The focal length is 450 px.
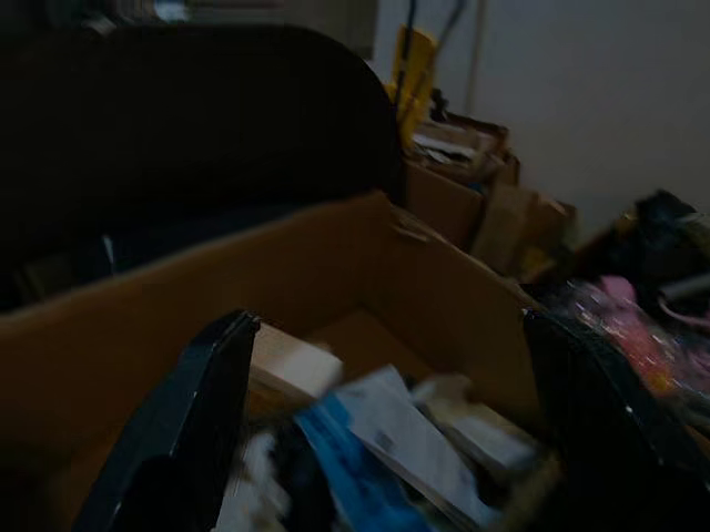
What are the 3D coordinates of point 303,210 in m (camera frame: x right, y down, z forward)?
(-0.057, -0.054, 0.467)

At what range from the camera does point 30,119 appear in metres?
0.358

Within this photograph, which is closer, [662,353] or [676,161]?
[662,353]

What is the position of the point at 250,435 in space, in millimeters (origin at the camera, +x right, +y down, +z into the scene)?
(-95, 150, 393)

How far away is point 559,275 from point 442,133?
47.7 cm

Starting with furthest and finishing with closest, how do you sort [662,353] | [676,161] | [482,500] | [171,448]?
[676,161]
[662,353]
[482,500]
[171,448]

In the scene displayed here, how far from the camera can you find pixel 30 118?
1.175 ft

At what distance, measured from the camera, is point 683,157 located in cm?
87.6

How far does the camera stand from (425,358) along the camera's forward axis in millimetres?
507

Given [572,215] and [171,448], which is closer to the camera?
[171,448]

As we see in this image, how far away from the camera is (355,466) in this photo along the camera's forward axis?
35.7 centimetres

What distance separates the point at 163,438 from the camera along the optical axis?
0.066 metres

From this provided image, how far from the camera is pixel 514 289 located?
38.1cm

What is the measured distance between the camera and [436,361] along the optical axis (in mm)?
493

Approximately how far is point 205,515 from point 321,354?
37.2 centimetres

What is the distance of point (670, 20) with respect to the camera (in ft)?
2.757

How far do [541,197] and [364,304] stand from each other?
0.620 metres

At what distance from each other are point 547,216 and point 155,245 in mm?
835

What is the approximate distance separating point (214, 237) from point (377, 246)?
6.62 inches

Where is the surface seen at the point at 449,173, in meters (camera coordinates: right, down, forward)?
(0.215, -0.212, 1.078)

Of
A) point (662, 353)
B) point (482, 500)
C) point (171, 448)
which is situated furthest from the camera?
point (662, 353)

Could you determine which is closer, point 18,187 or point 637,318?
point 18,187

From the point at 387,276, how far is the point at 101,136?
0.302 meters
